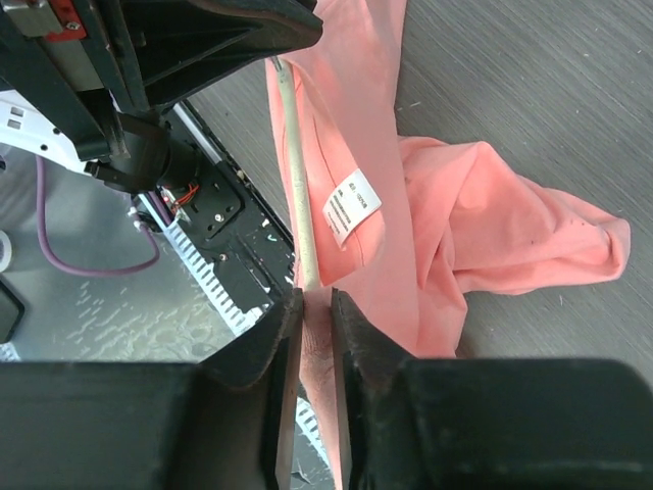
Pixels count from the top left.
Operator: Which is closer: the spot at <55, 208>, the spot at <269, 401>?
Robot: the spot at <269, 401>
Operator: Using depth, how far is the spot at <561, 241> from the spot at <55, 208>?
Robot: 66.1cm
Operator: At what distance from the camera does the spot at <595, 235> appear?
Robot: 33.9cm
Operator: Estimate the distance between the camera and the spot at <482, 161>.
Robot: 39.1cm
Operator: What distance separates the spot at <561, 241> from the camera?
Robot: 34.0cm
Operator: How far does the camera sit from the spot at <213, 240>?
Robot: 50.9cm
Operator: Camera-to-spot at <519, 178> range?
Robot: 38.7cm
